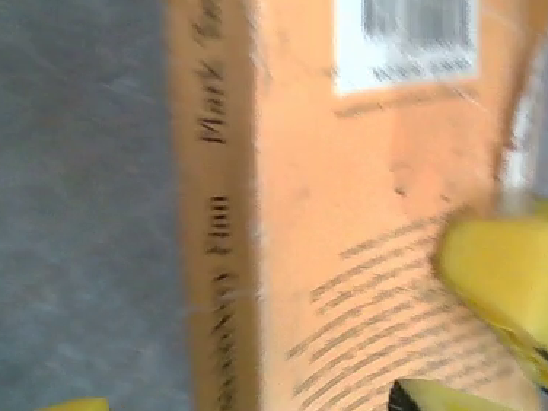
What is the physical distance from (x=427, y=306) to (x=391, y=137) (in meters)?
0.048

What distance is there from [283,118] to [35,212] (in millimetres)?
295

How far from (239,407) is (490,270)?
0.074 meters

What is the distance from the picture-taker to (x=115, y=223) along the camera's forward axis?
0.401 metres

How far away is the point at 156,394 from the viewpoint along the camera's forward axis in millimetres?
391

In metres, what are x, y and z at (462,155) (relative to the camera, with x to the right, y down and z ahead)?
(0.048, -0.013, 0.149)

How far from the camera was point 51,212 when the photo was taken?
36.6 cm

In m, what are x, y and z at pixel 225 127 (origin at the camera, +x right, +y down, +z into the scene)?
(-0.009, -0.014, 0.103)

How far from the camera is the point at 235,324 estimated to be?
0.371 feet

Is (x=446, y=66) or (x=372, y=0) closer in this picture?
(x=372, y=0)

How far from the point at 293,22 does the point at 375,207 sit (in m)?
0.048

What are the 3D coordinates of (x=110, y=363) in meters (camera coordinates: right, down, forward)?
(-0.108, 0.104, 0.371)

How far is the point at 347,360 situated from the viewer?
0.132 metres

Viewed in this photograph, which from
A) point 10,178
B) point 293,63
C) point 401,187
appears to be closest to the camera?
point 293,63

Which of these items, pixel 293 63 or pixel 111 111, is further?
pixel 111 111

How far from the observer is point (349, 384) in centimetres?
13.3

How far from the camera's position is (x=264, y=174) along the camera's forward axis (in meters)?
0.106

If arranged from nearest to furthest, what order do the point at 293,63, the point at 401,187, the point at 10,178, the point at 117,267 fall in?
the point at 293,63 → the point at 401,187 → the point at 10,178 → the point at 117,267

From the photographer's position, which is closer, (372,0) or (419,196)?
(372,0)

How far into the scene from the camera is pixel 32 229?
352 mm

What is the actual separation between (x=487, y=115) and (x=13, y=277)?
0.949 ft

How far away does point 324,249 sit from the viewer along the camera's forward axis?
0.398 ft
